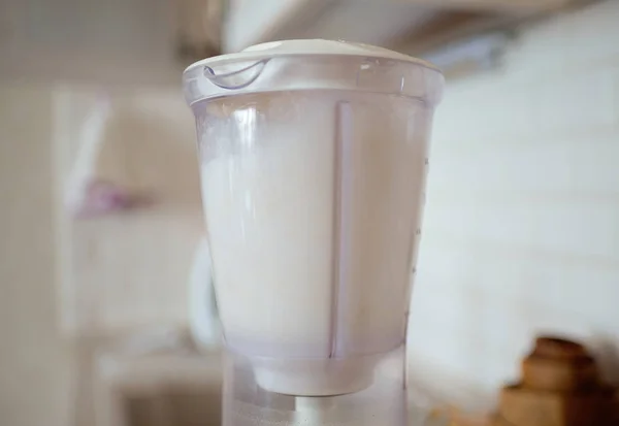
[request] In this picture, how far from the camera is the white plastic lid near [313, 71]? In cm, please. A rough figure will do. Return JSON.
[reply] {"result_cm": 52}
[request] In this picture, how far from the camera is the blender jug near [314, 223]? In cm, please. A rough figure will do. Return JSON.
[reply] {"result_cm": 53}
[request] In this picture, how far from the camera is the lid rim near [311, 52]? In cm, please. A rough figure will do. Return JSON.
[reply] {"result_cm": 52}
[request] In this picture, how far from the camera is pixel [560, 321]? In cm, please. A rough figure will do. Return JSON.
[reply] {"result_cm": 70}
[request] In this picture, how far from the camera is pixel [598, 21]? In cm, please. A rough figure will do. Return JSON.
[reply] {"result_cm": 66}
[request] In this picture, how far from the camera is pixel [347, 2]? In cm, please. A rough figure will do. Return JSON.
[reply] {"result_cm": 68}
